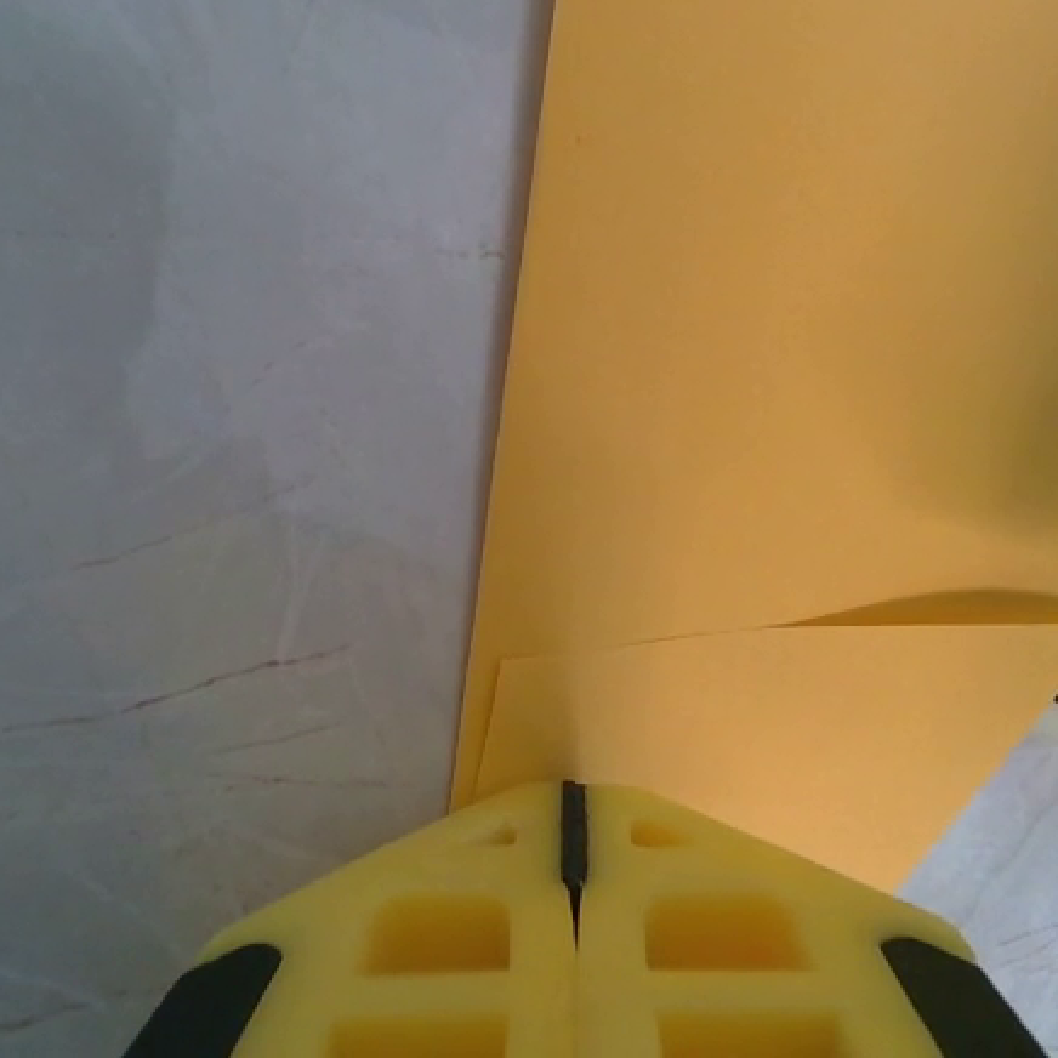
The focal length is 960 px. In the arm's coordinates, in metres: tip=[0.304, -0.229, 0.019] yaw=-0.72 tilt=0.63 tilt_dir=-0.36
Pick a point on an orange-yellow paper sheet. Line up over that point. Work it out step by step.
Orange-yellow paper sheet: pixel (855, 129)
Where the gripper would land: (560, 825)
Error right in the image ~ 0.033 m
Error up in the image ~ 0.067 m
Image right, in the arm's axes = (cos(yaw), sin(yaw)) = (cos(-0.72), sin(-0.72)) = (0.752, -0.659)
Image up, in the arm's axes = (-sin(yaw), cos(yaw)) = (0.659, 0.752)
Move = error right * image right + error up * image up = 0.033 * (0.752, -0.659) + 0.067 * (0.659, 0.752) = (0.069, 0.029) m
Target = tip + move = (0.304, -0.229) + (0.069, 0.029) = (0.373, -0.200) m
Length of the move = sqrt(0.069**2 + 0.029**2) = 0.075 m
Lined up already (within 0.02 m)? 0.075 >= 0.02, so no
